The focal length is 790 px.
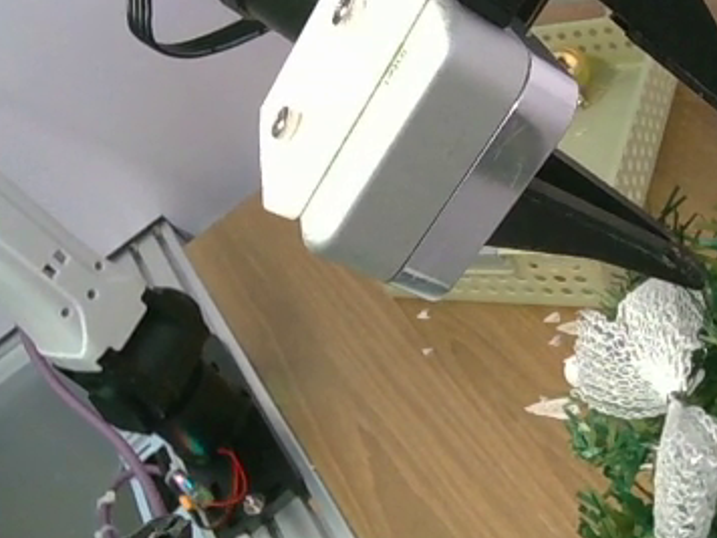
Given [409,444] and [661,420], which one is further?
[409,444]

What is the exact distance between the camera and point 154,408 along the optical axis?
0.538 m

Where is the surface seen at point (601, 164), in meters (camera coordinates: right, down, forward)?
(0.195, -0.084, 0.614)

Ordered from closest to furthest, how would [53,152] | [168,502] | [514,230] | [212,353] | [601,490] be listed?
[514,230], [601,490], [168,502], [212,353], [53,152]

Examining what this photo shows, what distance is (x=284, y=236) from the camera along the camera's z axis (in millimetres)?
756

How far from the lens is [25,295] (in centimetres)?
48.1

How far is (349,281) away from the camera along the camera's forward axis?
67.5 centimetres

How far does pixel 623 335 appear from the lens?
0.750ft

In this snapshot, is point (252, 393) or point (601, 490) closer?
point (601, 490)

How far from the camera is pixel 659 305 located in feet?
0.702

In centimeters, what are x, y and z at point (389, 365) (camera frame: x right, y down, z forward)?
(2.5, 7.2, 59.2)

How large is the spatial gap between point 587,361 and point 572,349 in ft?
0.915

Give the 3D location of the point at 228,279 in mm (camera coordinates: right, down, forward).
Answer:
(-117, 10, 756)

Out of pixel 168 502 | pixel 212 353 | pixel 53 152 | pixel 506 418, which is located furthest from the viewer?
pixel 53 152

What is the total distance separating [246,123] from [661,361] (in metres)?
0.697

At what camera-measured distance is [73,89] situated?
0.768m

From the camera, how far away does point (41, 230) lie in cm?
48.3

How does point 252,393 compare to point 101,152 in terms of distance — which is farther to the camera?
point 101,152

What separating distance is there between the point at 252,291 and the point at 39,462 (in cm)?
23.1

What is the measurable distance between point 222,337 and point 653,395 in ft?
1.736

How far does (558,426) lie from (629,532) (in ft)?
0.885

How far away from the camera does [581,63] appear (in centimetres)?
66.8
